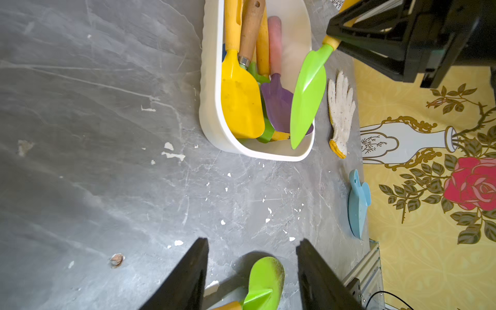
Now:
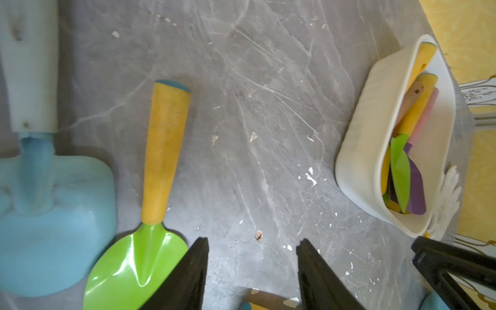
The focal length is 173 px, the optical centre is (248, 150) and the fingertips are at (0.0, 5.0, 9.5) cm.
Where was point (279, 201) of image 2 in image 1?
[133, 204]
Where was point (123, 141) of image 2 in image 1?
out of view
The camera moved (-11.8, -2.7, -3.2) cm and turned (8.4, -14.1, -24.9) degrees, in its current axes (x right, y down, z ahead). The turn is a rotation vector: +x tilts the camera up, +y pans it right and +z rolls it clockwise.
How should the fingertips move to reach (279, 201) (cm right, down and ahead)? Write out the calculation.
Match in image 1: (133, 204)
Lens distortion: small
Corrected for the turn = (133, 204) rotated by (-8.4, 14.1, 24.9) degrees = (168, 182)
Disparity in x = 168 − 279 = -111 px
Pixels from centre = 168 − 248 = -80 px
Depth = (focal length × move right − pixels from centre × move ahead) / disparity = (173 × (-11.8) − (-80) × (-3.2)) / (-111) = (-2041.4 − 256) / (-111) = -2297.4 / (-111) = 20.7 cm
Right of the camera ≈ 3.7 cm
Down from the camera ≈ 5.8 cm
Offset = (right, down, depth) − fingertips = (3.7, 5.8, 20.7) − (0.0, 5.0, 9.5) = (3.7, 0.8, 11.2) cm
Is that point where the fingertips would close? no
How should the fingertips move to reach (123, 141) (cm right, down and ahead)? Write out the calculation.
Match in image 1: out of view, so can't triangulate
Depth by eye ≈ 13.8 cm
Right of the camera = (x − centre x) × depth / focal length = (123 − 248) × 13.8 / 173 = -10.0 cm
Down from the camera = (y − centre y) × depth / focal length = (141 − 150) × 13.8 / 173 = -0.7 cm
Offset = (right, down, depth) − fingertips = (-10.0, -0.7, 13.8) − (0.0, 5.0, 9.5) = (-10.0, -5.7, 4.3) cm
Is that point where the fingertips would close? no
